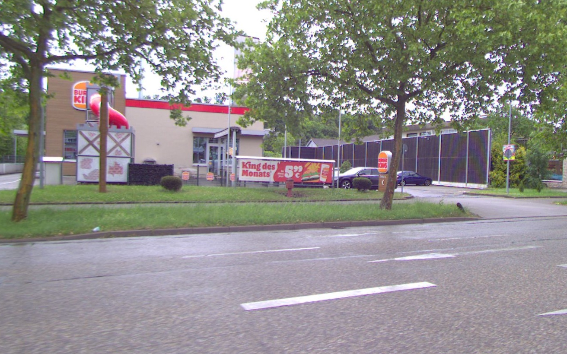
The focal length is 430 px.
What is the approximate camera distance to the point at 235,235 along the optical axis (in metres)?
10.5

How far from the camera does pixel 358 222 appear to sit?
1369 centimetres

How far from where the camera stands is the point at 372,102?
2078 centimetres

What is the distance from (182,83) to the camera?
40.0 ft

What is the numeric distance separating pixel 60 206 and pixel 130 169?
8.08m

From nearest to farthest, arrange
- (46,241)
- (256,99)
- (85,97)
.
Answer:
1. (46,241)
2. (256,99)
3. (85,97)

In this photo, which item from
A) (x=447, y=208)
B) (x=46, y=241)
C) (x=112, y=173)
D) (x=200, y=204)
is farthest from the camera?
(x=112, y=173)

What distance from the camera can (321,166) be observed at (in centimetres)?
2256

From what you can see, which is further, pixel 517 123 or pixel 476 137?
pixel 517 123

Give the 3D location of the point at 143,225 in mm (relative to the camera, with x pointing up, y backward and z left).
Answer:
(-1195, -11213, 3595)

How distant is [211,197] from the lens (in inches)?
596

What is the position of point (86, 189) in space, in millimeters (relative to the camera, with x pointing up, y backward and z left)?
(-474, -17220, 7755)

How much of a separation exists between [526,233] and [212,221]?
27.9 feet

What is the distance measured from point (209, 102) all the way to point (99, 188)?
14.1m

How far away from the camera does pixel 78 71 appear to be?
28.1 metres

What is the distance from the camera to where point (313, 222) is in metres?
13.0

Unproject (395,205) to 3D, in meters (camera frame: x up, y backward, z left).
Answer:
(-0.99, -15.34, -4.08)

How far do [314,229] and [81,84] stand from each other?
22.6 meters

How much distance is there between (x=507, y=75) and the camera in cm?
1403

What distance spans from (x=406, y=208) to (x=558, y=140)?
1899 centimetres

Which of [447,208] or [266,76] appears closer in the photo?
[266,76]

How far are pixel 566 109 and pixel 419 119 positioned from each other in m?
12.5

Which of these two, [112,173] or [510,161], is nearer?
[112,173]
